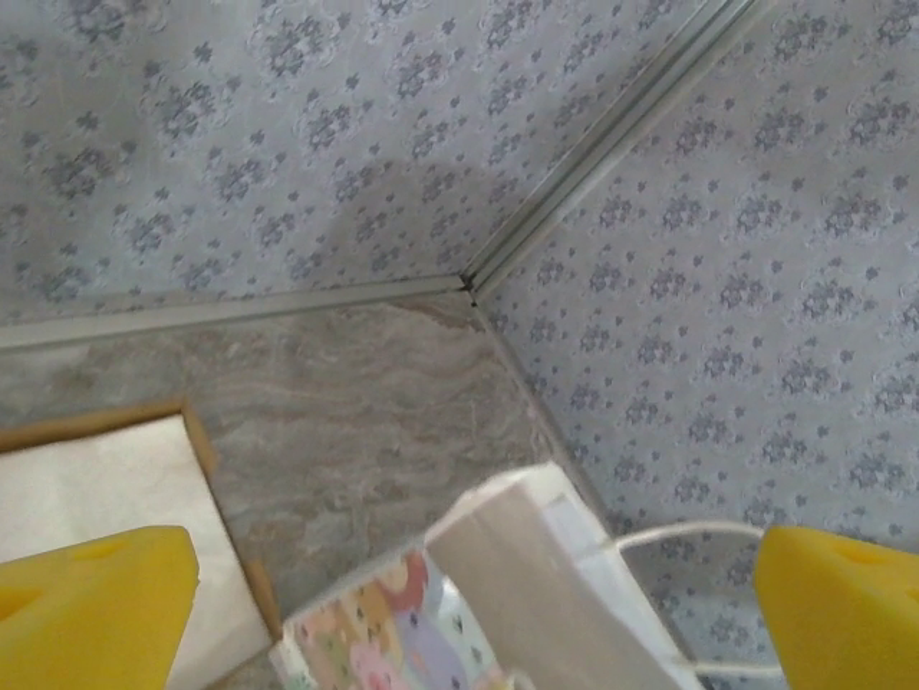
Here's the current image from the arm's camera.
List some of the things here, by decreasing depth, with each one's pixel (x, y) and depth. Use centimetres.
cardboard box: [102, 421], 43.0 cm
white paper gift bag: [519, 584], 39.8 cm

